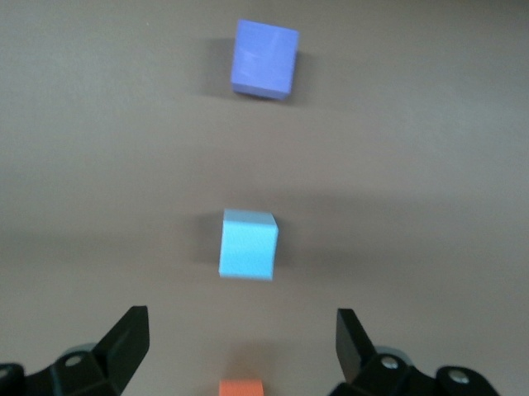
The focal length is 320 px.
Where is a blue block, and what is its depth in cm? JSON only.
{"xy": [265, 49], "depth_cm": 31.7}
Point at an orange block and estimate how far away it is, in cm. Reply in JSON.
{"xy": [237, 384], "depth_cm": 44.7}
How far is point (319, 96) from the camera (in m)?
0.386
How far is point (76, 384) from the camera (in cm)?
9.5
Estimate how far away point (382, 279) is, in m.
0.439
